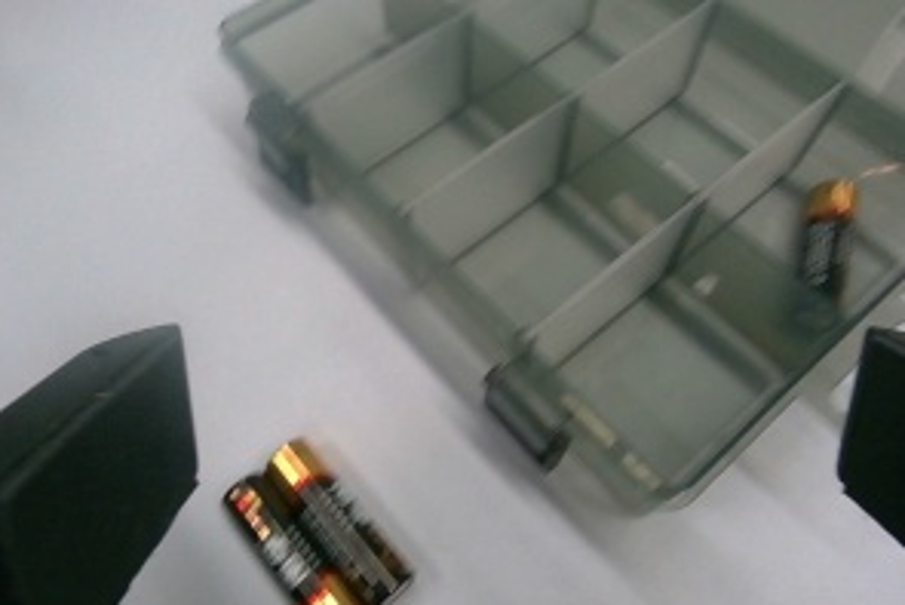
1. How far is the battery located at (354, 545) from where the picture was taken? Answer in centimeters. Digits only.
17
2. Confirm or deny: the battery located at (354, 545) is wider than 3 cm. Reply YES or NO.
NO.
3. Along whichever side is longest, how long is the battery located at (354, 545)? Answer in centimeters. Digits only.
5
